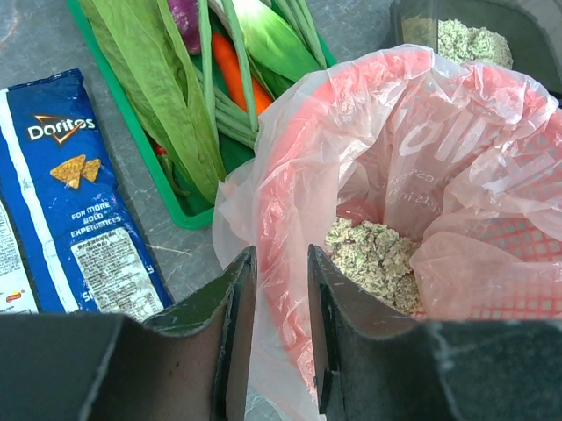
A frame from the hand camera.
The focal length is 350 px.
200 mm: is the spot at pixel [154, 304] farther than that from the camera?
Yes.

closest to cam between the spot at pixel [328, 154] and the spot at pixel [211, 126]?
The spot at pixel [328, 154].

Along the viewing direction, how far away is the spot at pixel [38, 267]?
Approx. 308 mm.

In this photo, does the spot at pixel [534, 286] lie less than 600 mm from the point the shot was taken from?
Yes.

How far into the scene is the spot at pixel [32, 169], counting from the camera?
Approx. 325 mm.

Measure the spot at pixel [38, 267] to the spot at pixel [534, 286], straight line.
Approx. 410 mm.

